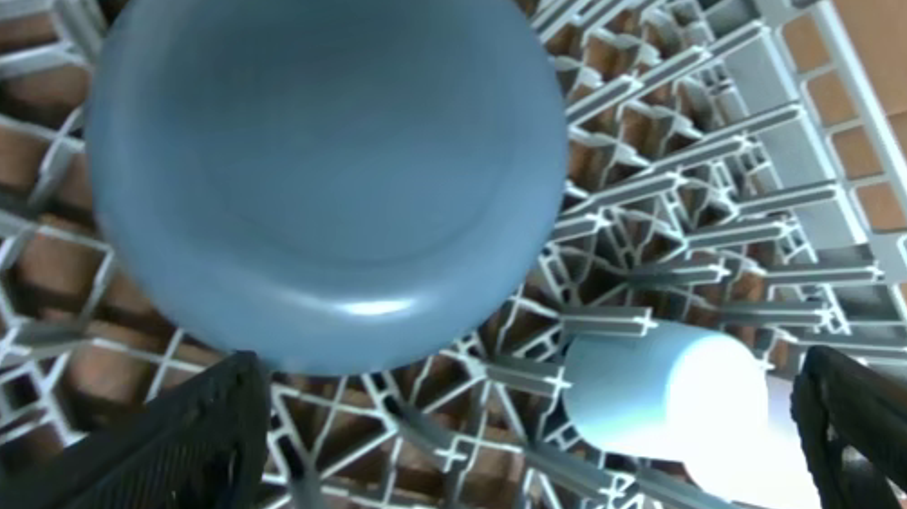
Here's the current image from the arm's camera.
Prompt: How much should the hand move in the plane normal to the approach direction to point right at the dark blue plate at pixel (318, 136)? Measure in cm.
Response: Left 7.2 centimeters; up 0.2 centimeters

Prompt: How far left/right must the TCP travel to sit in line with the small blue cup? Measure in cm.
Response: Right 6.9 centimeters

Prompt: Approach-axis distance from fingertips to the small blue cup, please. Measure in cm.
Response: 12.2 centimeters

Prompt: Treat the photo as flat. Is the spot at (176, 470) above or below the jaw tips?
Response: Below

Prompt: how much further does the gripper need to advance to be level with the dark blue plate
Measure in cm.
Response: 12.2 centimeters

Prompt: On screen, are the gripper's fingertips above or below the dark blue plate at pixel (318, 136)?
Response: Below

